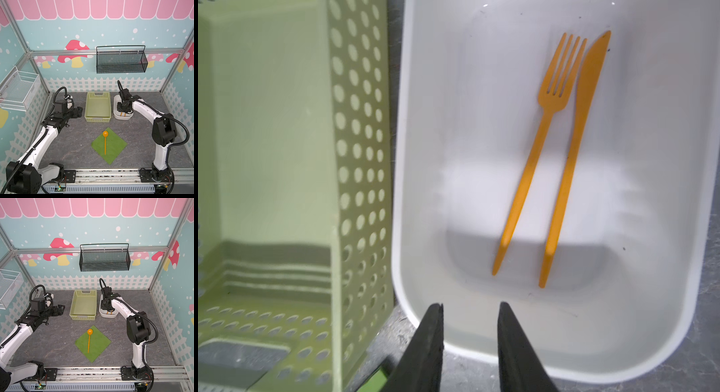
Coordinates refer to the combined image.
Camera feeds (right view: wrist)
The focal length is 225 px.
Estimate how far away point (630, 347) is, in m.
0.127
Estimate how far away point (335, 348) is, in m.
0.126
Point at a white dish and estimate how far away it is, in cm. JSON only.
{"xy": [571, 360], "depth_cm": 12.9}
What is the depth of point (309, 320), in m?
0.201
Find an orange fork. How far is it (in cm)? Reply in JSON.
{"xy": [537, 149], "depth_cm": 17.7}
